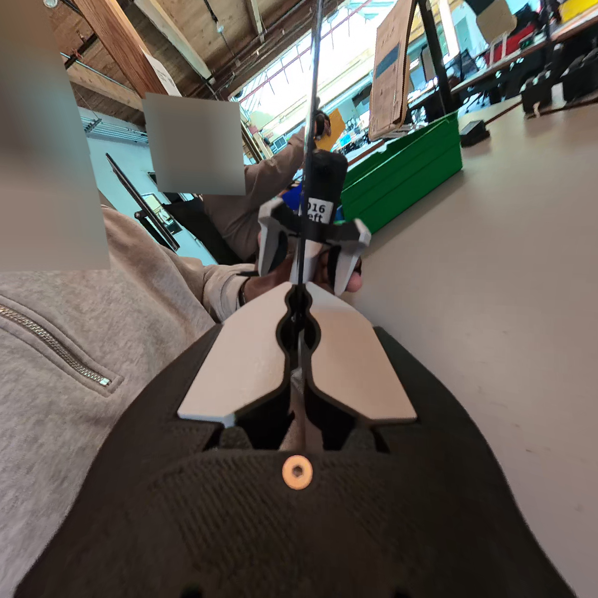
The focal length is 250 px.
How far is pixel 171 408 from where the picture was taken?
66mm

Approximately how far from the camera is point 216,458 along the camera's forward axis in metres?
0.052

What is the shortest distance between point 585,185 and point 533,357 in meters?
0.246

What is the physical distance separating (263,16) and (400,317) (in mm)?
6986

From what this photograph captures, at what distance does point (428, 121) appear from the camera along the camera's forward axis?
383.1 centimetres

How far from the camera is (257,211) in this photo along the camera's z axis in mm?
1116

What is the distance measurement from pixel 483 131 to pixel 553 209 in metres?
0.462

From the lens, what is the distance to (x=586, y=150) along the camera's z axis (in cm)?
32.1

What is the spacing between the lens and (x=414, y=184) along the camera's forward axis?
0.480 metres

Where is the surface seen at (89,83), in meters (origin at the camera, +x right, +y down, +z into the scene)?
(-2.749, -2.822, 3.288)

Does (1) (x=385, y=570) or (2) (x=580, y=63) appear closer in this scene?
(1) (x=385, y=570)

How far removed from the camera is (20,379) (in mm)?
160

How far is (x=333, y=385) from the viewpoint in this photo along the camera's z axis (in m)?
0.074

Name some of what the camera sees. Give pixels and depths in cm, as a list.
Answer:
- pale counter (485, 259): 26.2 cm

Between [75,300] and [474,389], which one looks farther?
[75,300]

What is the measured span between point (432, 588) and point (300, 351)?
0.857 feet

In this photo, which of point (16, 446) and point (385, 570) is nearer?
point (385, 570)

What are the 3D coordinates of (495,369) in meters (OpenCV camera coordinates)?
(0.133, 0.048, 0.169)
